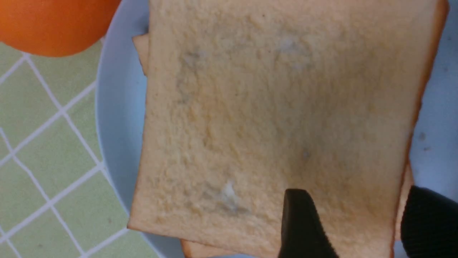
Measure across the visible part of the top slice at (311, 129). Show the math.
Real span ≈ 10.9 cm
Edges: (144, 129), (413, 129)
Span in the image = 413 - 144 = 269 px
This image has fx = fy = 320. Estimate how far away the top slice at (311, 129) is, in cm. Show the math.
Distance from the camera = focal length · real span / span in the image = 320 · 10.9 / 269 = 13.0 cm
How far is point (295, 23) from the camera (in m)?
0.126
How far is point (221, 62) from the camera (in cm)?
13.5
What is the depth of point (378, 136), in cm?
12.3
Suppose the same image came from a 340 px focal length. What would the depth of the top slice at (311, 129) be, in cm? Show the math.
Distance from the camera = focal length · real span / span in the image = 340 · 10.9 / 269 = 13.8 cm
